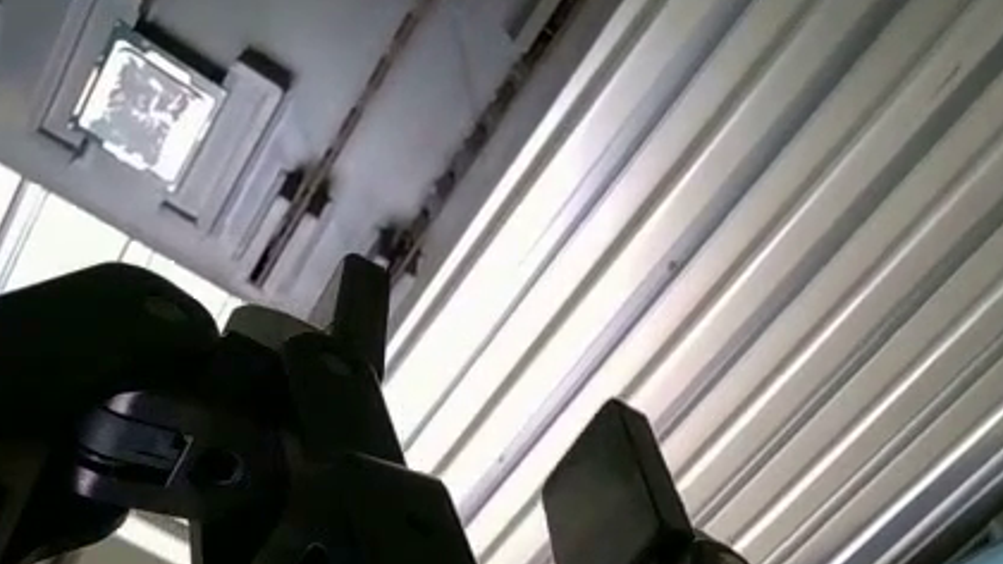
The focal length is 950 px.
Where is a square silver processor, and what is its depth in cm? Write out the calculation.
Pixel: (146, 108)
Endpoints: (91, 77), (202, 138)
Apparent span = sqrt((202 - 91)^2 + (138 - 77)^2) = 127 px
Real span: about 3.7 cm
Depth = focal length * real span / apparent span = 950 * 3.7 / 127 = 27.7 cm
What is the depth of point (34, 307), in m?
0.10
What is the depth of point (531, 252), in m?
0.33
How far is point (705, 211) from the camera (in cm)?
31.9
